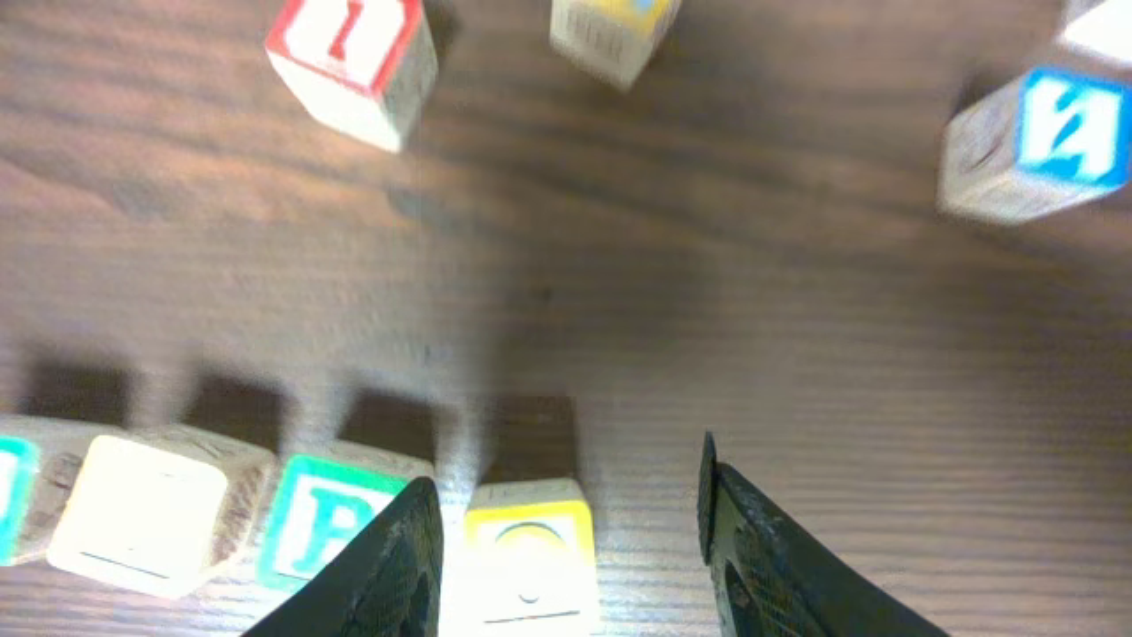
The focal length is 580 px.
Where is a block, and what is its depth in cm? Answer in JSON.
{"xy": [351, 53], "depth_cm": 14.3}
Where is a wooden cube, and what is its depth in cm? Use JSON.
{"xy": [607, 32], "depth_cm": 15.9}
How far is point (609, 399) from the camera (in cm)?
16.7
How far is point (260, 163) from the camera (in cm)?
16.9
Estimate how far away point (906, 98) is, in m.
0.184
